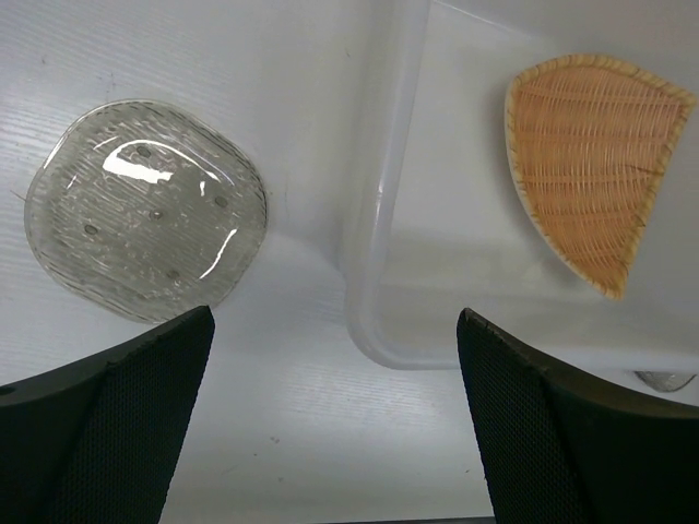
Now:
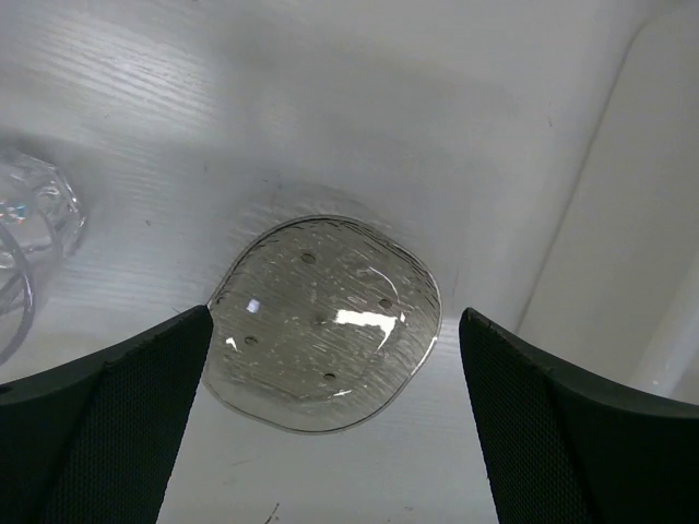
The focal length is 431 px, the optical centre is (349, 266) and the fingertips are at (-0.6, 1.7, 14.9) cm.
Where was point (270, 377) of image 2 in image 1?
[113, 271]
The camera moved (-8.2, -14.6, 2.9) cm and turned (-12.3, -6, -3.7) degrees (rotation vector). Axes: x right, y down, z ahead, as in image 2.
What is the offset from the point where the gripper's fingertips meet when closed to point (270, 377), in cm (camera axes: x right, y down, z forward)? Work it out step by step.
Match in image 1: (113, 271)
Lens distortion: small
Without the rotation = (113, 271) rotated by (12.3, 6, 3.7) degrees = (167, 166)
Shift in y = 166 - 377 = -211 px
Pixels from centre = 166 - 266 = -100 px
Depth = (focal length * move down - pixels from centre * move ahead) / shift = (431 * (-14.6) - (-100) * 2.9) / (-211) = (-6292.6 - (-290)) / (-211) = -6002.6 / (-211) = 28.4 cm
Right of the camera = (x - centre x) * depth / focal length = (270 - 349) * 28.4 / 431 = -5.2 cm
Down from the camera = (y - centre y) * depth / focal length = (377 - 266) * 28.4 / 431 = 7.3 cm
Offset = (right, down, depth) - fingertips = (-5.2, 7.3, 28.4) - (-0.6, 1.7, 14.9) = (-4.6, 5.6, 13.5) cm
Between the fingers? no
